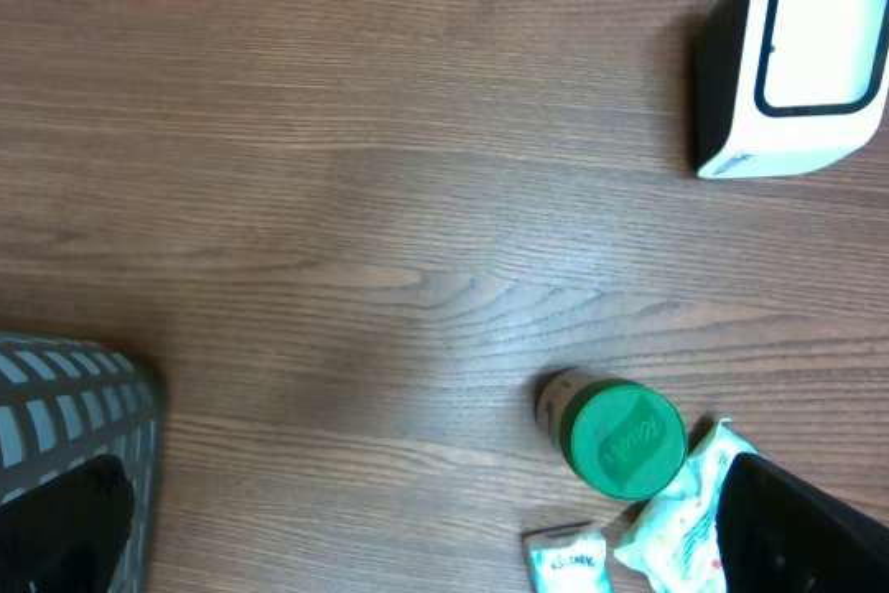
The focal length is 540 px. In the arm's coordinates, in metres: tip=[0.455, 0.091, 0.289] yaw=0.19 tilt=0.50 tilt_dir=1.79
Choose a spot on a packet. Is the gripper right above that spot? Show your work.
Packet: pixel (563, 549)
Spot straight below the gripper: (396, 362)
Error right in the picture ≈ 0.113 m
Error up in the picture ≈ -0.121 m
Picture right, in the arm's axes = (cos(yaw), sin(yaw)) = (cos(0.19), sin(0.19)) = (0.982, 0.189)
Picture up, in the arm's axes = (-sin(yaw), cos(yaw)) = (-0.189, 0.982)
Move = error right × picture right + error up × picture up = 0.113 × (0.982, 0.189) + (-0.121) × (-0.189, 0.982) = (0.134, -0.097) m
New position = tip + move = (0.455, 0.091) + (0.134, -0.097) = (0.589, -0.006) m
Length of the move = √(0.134² + (-0.097)²) = 0.165 m
Lined up (within 0.02 m)? 0.165 ≥ 0.02, so no
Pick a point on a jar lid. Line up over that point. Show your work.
Jar lid: pixel (626, 437)
Spot straight below the gripper: (396, 362)
Error right in the picture ≈ 0.130 m
Error up in the picture ≈ -0.034 m
Picture right, in the arm's axes = (cos(yaw), sin(yaw)) = (cos(0.19), sin(0.19)) = (0.982, 0.189)
Picture up, in the arm's axes = (-sin(yaw), cos(yaw)) = (-0.189, 0.982)
Move = error right × picture right + error up × picture up = 0.130 × (0.982, 0.189) + (-0.034) × (-0.189, 0.982) = (0.134, -0.009) m
New position = tip + move = (0.455, 0.091) + (0.134, -0.009) = (0.589, 0.082) m
Length of the move = √(0.134² + (-0.009)²) = 0.134 m
Lined up before the move (within 0.02 m)? 0.134 ≥ 0.02, so no
